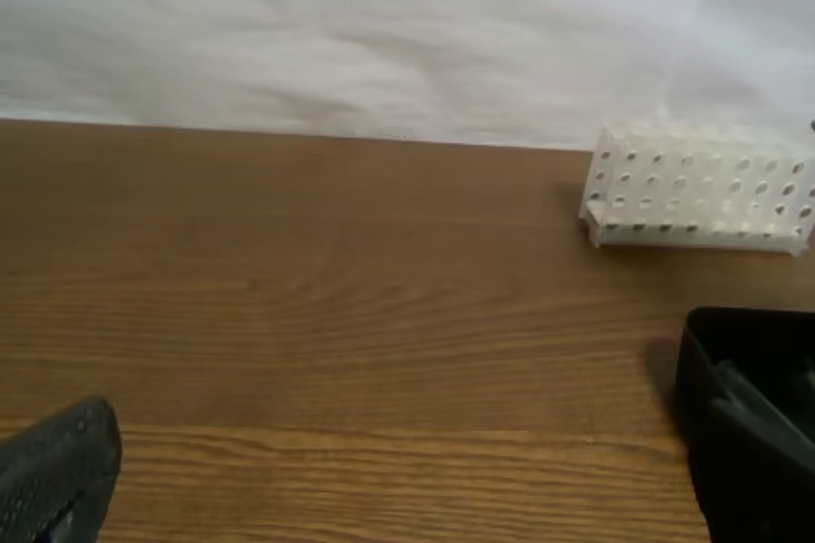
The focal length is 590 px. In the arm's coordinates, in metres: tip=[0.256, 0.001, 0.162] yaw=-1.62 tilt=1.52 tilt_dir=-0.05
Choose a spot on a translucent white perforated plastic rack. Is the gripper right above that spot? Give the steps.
Translucent white perforated plastic rack: at (692, 183)
Spot straight below the gripper: below the picture
Error right in the picture ≈ 0.224 m
Error up in the picture ≈ 0.348 m
Picture right, in the arm's axes = (cos(yaw), sin(yaw)) = (cos(-1.62), sin(-1.62)) = (-0.049, -0.999)
Picture up, in the arm's axes = (-sin(yaw), cos(yaw)) = (0.999, -0.049)
Move = error right · picture right + error up · picture up = 0.224 · (-0.049, -0.999) + 0.348 · (0.999, -0.049) = (0.337, -0.241) m
Goal = tip + move = (0.256, 0.001) + (0.337, -0.241) = (0.593, -0.240) m
Distance to move = √(0.337² + (-0.241)²) = 0.414 m
Lined up (within 0.02 m)? 0.414 ≥ 0.02, so no
